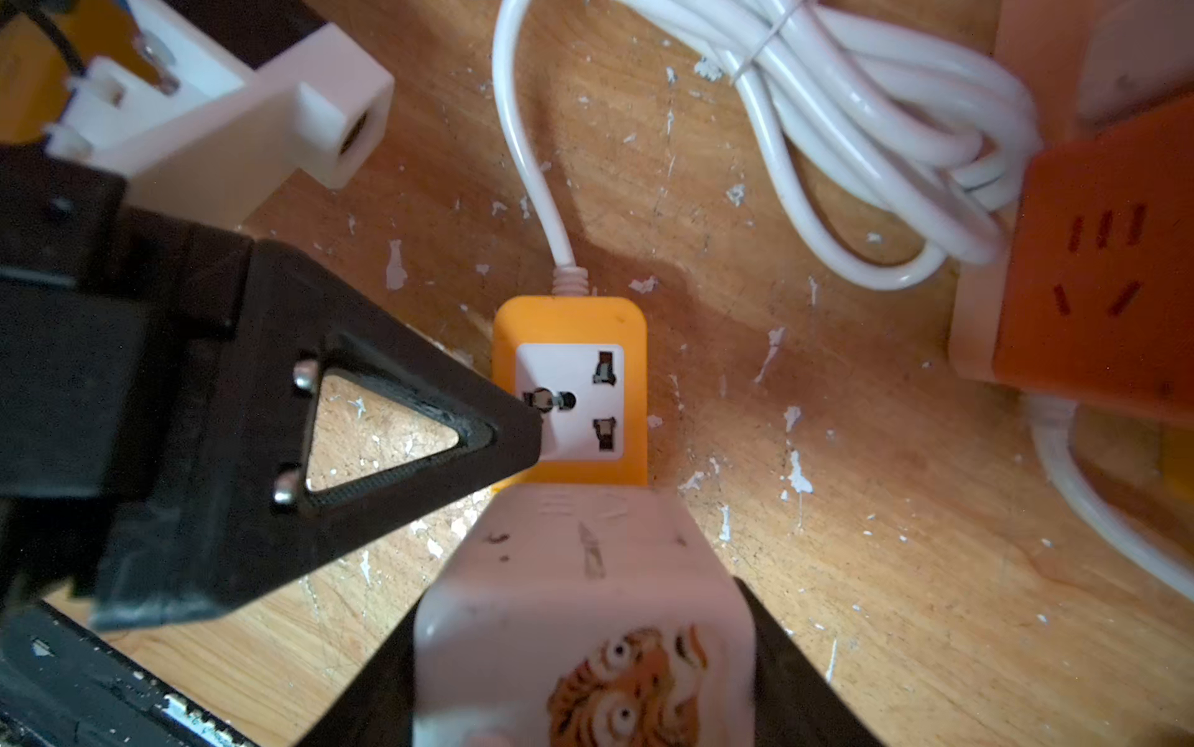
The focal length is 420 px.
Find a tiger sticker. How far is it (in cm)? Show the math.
Pixel: (624, 701)
Opposite edges: (556, 686), (701, 686)
Size in pixels = 701 - 556 = 145 px
True size: about 2.3 cm
Distance = focal length * true size / size in pixels = 420 * 2.3 / 145 = 6.7 cm
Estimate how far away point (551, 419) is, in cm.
12.8
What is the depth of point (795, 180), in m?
0.146
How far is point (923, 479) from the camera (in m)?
0.156
